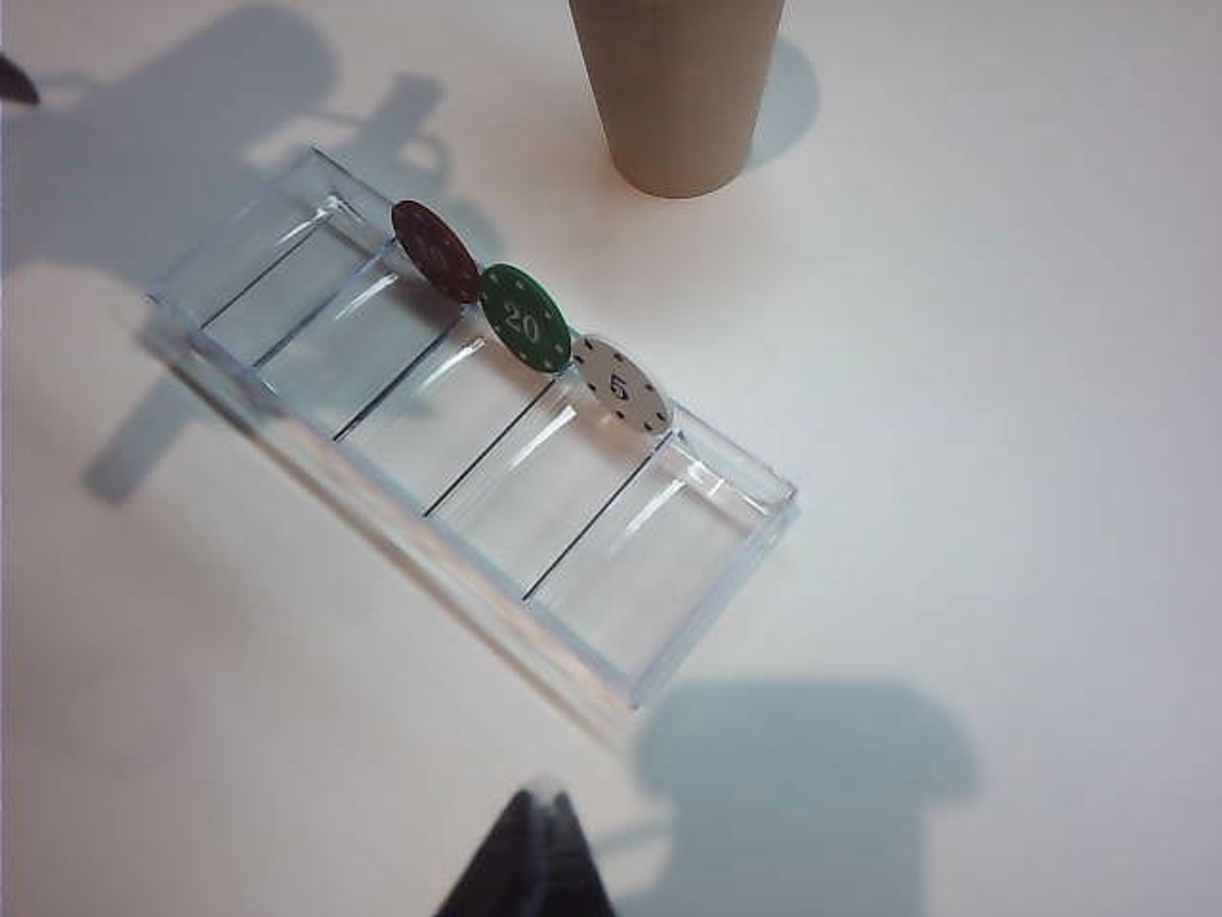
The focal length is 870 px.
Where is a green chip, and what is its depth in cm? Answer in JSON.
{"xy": [524, 316], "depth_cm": 27.1}
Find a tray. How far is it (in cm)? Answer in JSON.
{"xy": [587, 539], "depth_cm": 26.6}
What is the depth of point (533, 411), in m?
0.284
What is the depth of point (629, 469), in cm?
27.4
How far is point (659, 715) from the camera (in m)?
0.243
